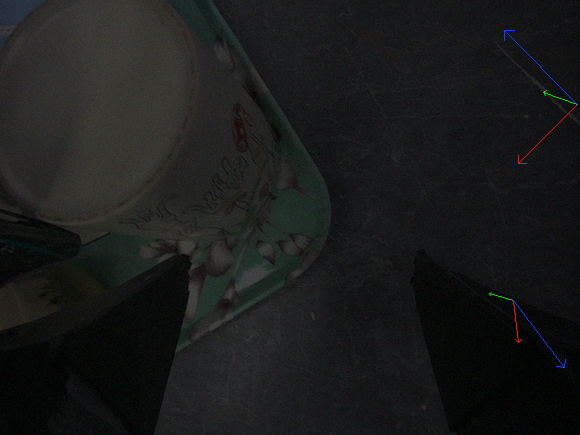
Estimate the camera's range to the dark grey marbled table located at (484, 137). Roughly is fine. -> Roughly 22 cm.
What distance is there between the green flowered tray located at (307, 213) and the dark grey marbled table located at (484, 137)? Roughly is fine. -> It comes to 11 cm.
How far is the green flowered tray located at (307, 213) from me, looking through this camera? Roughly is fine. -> Maybe 24 cm.
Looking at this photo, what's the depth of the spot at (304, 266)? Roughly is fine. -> Around 22 cm.
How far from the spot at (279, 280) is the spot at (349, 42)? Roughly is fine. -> I'd say 16 cm.
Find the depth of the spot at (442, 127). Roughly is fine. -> Somewhere near 23 cm.
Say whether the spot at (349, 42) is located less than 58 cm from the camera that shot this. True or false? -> True.
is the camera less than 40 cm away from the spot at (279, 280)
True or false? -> True.
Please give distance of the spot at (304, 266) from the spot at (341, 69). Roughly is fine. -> roughly 13 cm
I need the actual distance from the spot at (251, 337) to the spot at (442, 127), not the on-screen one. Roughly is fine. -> It's about 17 cm.
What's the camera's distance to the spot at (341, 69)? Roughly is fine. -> I'd say 25 cm.
